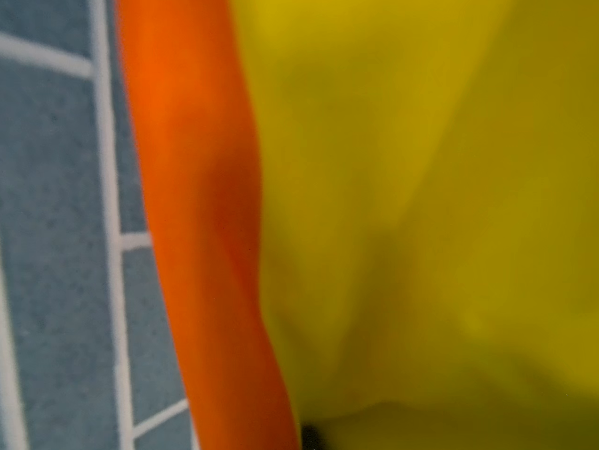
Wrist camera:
1. distance camera point column 116, row 100
a. 0.067 m b. 0.033 m c. 0.134 m
c.
2. Point column 61, row 335 closer than 0.2 m to the lens?
a. No b. Yes
b.
3. What's the distance from my viewpoint to point column 41, row 199?
a. 0.062 m b. 0.117 m c. 0.221 m
b.
